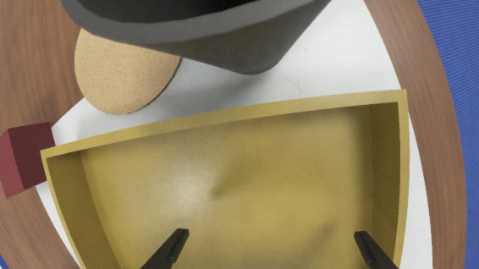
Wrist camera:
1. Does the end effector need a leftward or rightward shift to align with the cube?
Left.
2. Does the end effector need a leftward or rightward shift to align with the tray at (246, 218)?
Left.
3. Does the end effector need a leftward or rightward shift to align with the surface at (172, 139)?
Left.
